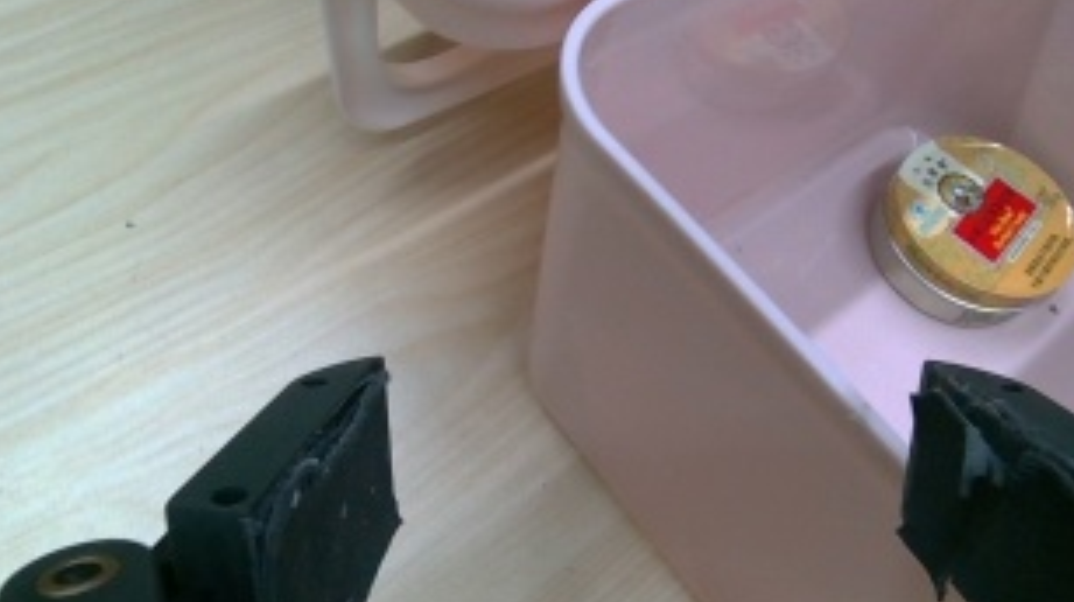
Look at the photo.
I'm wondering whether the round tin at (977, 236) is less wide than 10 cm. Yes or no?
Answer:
yes
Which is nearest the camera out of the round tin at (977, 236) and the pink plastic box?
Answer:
the pink plastic box
